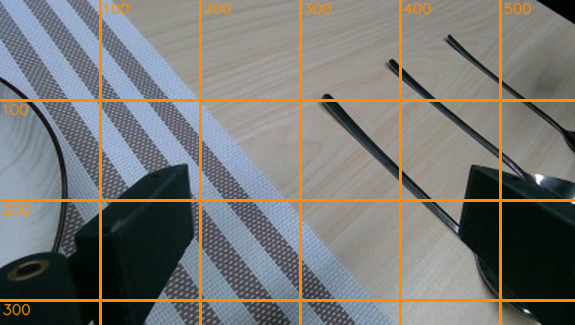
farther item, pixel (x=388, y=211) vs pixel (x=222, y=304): pixel (x=388, y=211)
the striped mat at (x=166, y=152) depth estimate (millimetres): 177
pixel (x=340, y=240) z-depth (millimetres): 170
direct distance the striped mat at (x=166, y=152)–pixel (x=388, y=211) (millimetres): 128
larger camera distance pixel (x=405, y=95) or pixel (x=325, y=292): pixel (x=405, y=95)
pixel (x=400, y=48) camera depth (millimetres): 287
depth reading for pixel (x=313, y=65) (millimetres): 245
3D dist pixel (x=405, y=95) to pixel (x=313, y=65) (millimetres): 75
